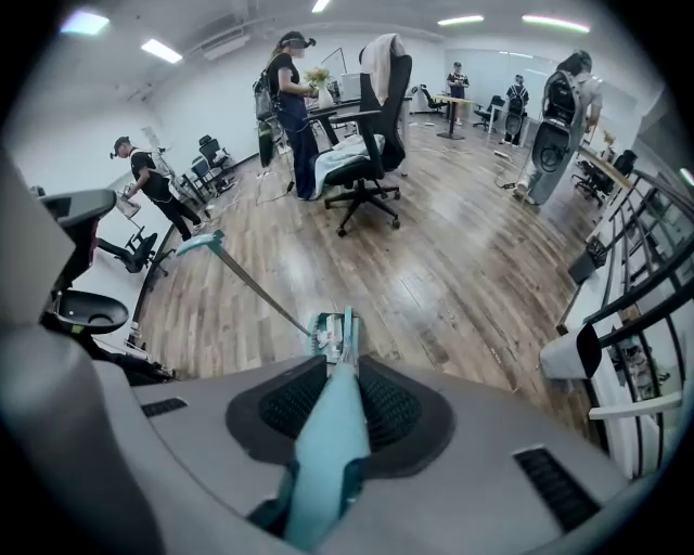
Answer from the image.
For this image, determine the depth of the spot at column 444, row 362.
The estimated depth of the spot at column 444, row 362 from the camera is 0.632 m.

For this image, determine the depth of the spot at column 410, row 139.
The estimated depth of the spot at column 410, row 139 from the camera is 2.211 m.

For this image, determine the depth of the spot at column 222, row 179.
The estimated depth of the spot at column 222, row 179 from the camera is 2.586 m.

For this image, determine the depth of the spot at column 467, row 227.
The estimated depth of the spot at column 467, row 227 from the camera is 1.010 m.

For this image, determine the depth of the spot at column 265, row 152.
The estimated depth of the spot at column 265, row 152 from the camera is 1.103 m.

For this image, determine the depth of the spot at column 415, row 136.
The estimated depth of the spot at column 415, row 136 from the camera is 2.317 m.

